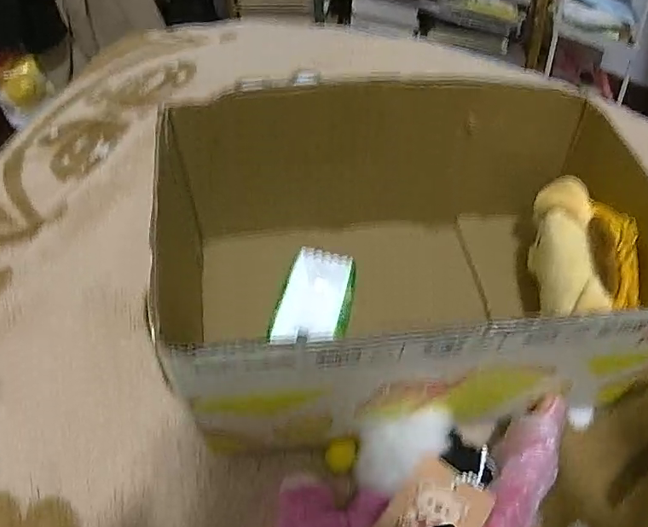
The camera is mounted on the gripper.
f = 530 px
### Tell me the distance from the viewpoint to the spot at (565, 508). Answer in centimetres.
Looks like 24.4 centimetres.

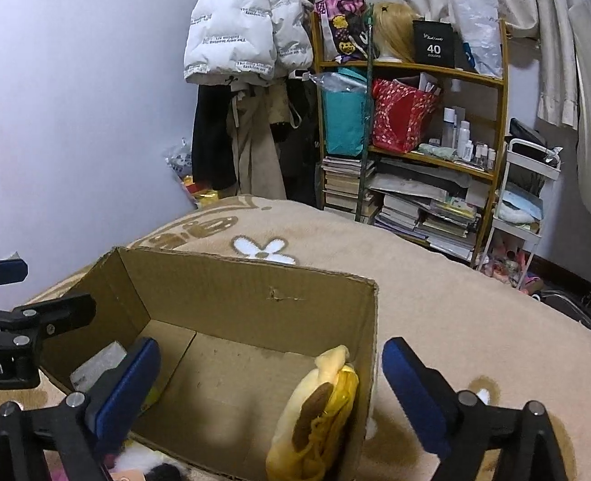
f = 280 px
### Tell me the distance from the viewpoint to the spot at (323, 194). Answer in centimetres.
Looks like 116.6 centimetres.

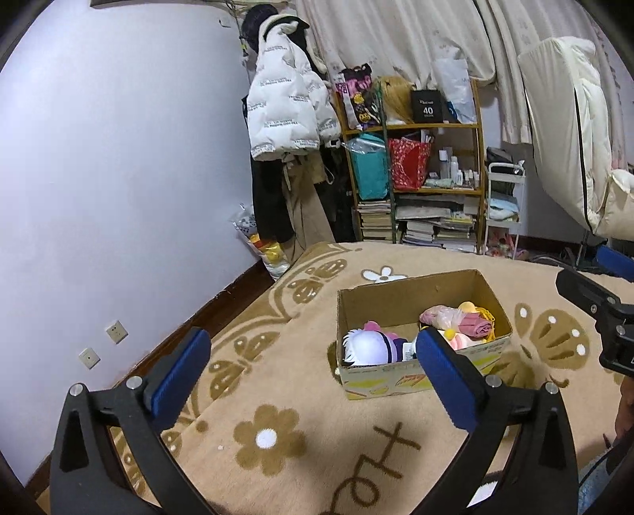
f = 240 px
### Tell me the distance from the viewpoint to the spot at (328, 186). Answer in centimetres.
Looks like 132.0 centimetres.

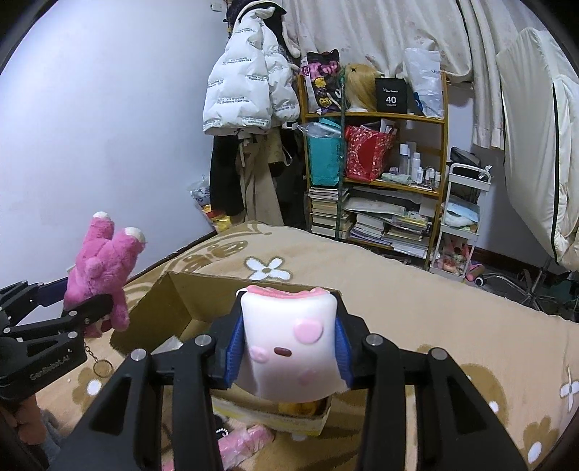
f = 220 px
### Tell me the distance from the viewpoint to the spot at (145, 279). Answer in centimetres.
Looks like 47.3 centimetres.

